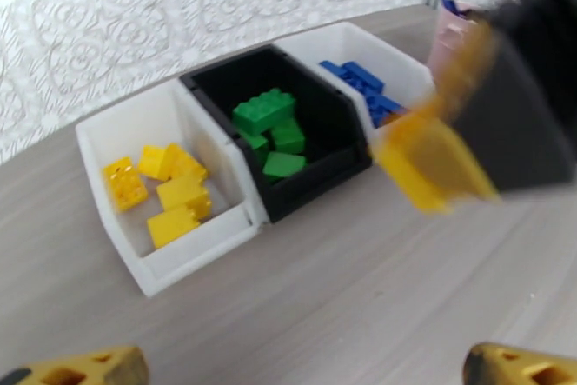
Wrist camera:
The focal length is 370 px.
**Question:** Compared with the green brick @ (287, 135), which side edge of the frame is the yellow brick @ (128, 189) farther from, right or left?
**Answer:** right

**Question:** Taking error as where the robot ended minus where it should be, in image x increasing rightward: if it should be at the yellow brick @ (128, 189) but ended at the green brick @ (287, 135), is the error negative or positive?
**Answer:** positive

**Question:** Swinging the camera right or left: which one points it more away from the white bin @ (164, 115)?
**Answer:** right

